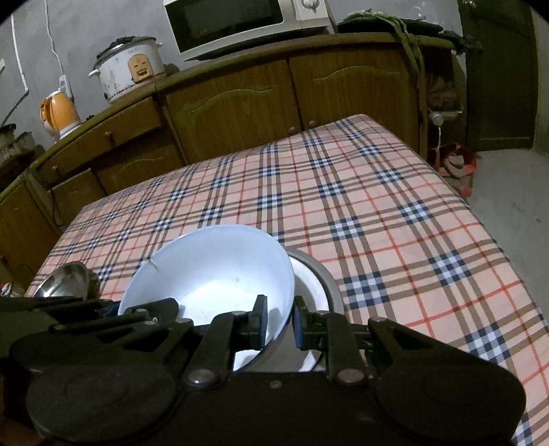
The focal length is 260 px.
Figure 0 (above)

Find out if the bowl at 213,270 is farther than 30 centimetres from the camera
No

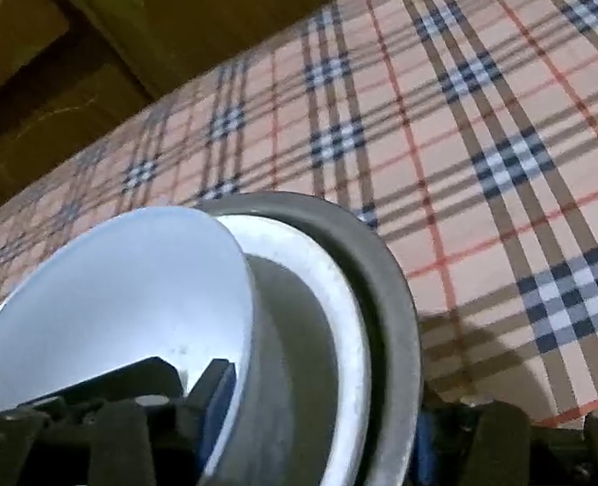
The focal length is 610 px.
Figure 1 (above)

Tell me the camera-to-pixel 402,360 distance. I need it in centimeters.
11.7 centimetres

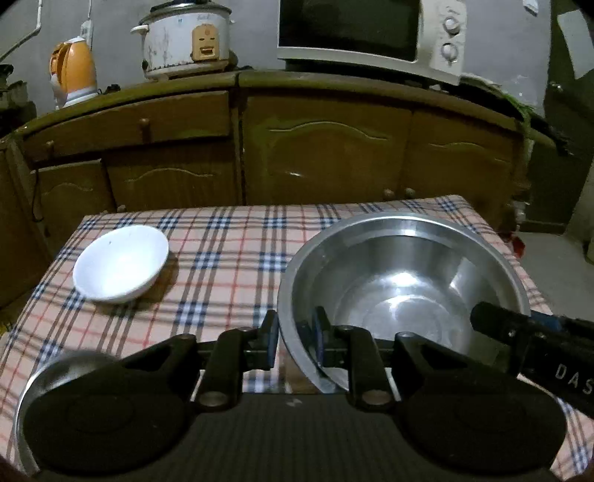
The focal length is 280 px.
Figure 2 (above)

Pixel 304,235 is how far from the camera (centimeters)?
46.1 centimetres

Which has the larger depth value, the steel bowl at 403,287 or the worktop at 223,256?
The worktop

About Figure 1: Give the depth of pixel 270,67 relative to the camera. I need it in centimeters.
55.1 centimetres

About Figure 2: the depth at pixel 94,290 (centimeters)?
29.8 centimetres

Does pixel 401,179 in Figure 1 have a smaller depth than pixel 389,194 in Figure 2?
Yes

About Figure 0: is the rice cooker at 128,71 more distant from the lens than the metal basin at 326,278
Yes

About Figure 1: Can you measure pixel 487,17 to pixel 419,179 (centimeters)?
16.8 centimetres

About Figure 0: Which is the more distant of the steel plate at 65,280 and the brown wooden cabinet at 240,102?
The brown wooden cabinet

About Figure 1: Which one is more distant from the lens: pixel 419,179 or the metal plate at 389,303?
Pixel 419,179

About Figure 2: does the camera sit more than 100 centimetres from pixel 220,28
No

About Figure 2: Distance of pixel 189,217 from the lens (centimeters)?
49.4 centimetres

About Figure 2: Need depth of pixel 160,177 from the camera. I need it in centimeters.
62.4 centimetres

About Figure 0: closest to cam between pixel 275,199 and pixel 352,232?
Pixel 352,232

